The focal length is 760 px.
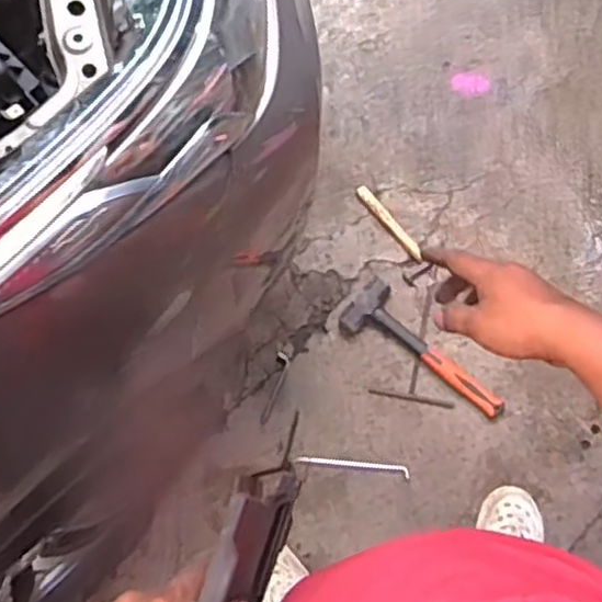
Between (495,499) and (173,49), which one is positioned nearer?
(173,49)

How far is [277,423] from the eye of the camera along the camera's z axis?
5.172ft

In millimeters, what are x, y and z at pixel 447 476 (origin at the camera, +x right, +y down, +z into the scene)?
(300, 357, 1557)

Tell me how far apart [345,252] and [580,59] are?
719mm

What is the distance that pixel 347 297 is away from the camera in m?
1.619

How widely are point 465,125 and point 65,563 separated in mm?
1210

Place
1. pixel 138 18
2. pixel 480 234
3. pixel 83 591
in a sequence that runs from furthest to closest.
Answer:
1. pixel 480 234
2. pixel 83 591
3. pixel 138 18

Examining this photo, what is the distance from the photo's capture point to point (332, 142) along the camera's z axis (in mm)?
1703

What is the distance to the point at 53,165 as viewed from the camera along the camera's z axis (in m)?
0.627

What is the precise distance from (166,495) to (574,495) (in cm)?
82.5

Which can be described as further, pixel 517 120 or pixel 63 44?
pixel 517 120

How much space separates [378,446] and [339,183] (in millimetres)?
575

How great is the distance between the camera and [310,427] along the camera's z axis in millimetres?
1593

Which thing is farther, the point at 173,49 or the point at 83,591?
the point at 83,591

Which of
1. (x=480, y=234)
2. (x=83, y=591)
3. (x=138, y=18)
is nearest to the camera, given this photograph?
(x=138, y=18)

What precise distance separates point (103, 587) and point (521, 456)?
0.868 m

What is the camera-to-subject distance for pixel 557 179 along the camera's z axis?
1.656 metres

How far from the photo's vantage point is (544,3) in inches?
69.37

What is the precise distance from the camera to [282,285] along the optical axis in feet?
5.421

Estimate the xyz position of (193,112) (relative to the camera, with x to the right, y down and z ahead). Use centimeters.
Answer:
(-10.2, -17.9, 71.7)

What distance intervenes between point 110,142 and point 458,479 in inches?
45.06

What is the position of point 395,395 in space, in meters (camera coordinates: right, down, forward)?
(0.199, 0.197, 1.598)

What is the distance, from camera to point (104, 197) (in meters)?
0.651
